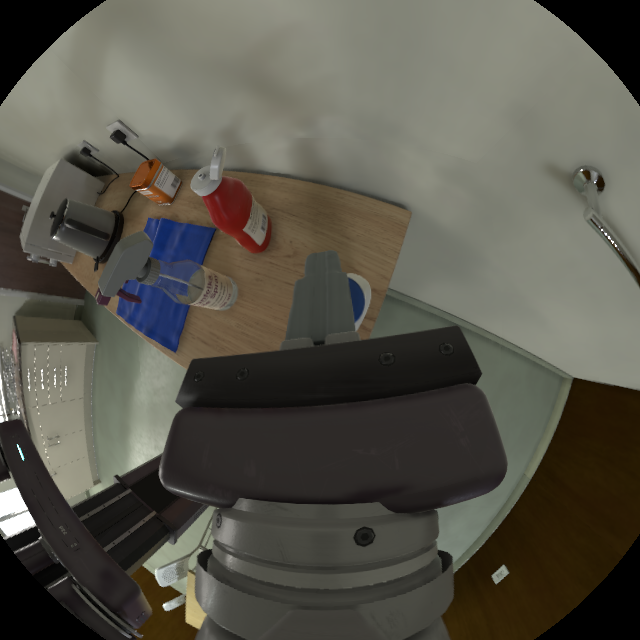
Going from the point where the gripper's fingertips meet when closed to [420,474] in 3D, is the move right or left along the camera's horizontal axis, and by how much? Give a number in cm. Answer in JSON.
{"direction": "right", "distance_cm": 1.7}

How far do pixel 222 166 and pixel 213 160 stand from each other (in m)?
0.025

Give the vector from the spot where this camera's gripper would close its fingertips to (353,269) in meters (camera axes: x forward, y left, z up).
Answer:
(0.235, -0.053, 0.053)

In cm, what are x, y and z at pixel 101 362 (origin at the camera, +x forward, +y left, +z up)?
(150.2, 210.4, -40.9)

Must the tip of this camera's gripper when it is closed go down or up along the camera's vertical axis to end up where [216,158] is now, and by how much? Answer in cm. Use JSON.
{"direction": "up", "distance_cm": 13.4}

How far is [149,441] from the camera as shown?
1369 mm

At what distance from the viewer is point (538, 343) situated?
724 millimetres

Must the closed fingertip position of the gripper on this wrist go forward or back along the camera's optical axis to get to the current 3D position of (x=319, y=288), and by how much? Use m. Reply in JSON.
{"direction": "back", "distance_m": 0.039}

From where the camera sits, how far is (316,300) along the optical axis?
0.104m

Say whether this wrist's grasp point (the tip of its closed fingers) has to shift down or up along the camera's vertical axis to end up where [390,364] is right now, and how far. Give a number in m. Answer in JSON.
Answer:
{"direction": "down", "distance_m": 0.045}

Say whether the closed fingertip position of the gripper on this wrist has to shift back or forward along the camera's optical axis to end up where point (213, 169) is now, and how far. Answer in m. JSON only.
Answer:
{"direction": "forward", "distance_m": 0.039}

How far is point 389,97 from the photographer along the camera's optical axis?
0.550 ft

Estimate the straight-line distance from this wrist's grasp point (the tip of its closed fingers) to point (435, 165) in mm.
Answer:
265

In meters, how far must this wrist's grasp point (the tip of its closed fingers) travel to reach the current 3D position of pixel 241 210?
0.214

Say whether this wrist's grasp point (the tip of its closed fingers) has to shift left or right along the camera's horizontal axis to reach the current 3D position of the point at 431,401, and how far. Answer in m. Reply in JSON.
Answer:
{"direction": "right", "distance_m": 0.023}

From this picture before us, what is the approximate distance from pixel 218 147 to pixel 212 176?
0.033 m

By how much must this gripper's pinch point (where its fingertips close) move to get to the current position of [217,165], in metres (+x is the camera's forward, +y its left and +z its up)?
(0.037, 0.110, 0.128)

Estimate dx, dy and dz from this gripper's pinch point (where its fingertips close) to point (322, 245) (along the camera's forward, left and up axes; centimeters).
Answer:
(24.5, -0.1, 9.9)

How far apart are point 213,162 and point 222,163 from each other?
0.75 inches

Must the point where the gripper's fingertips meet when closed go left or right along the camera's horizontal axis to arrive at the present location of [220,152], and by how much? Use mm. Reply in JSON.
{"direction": "left", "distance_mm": 107}
